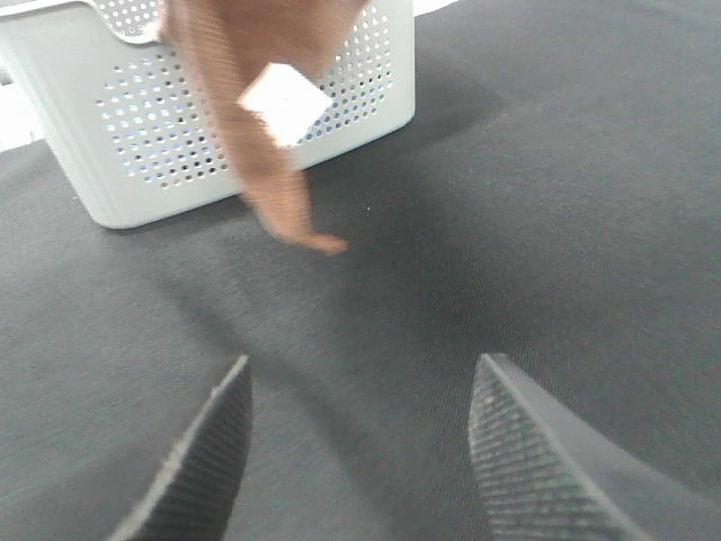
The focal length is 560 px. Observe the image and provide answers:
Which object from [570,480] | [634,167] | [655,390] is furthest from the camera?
[634,167]

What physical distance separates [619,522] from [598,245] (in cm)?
28.2

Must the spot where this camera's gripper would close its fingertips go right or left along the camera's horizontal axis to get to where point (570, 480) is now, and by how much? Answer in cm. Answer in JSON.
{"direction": "right", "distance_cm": 2.7}

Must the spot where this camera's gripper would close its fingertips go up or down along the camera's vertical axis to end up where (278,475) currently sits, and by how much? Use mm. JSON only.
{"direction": "down", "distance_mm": 68}

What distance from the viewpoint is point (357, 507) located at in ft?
0.774

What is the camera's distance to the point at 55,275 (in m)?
0.381

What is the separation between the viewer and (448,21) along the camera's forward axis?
22.60 inches

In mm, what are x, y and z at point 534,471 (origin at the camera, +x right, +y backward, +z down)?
(26, -85, 33)

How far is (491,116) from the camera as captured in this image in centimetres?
43.5

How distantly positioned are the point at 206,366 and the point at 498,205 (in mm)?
200

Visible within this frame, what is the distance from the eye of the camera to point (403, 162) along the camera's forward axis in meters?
0.414

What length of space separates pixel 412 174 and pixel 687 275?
0.183m

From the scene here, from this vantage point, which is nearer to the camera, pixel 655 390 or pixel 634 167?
pixel 655 390

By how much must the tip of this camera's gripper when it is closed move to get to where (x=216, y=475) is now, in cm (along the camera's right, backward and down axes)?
(-2.4, 2.7, 0.5)

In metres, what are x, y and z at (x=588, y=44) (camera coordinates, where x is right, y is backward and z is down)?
(0.195, -0.486, -0.176)

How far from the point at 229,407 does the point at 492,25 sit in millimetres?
533

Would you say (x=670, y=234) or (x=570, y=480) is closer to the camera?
(x=570, y=480)

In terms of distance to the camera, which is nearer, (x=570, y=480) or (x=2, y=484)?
(x=570, y=480)

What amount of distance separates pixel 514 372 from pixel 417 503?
0.152 meters

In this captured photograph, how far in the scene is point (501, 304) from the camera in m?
0.301

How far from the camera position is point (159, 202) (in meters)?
0.395

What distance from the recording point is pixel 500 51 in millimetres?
506

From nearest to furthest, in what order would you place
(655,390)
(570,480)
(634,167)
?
(570,480) → (655,390) → (634,167)

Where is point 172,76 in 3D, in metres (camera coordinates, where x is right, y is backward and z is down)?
(-0.114, -0.345, -0.106)

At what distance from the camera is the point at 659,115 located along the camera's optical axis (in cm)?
39.8

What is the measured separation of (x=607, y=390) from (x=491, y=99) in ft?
0.879

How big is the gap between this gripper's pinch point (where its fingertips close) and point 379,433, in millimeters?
149
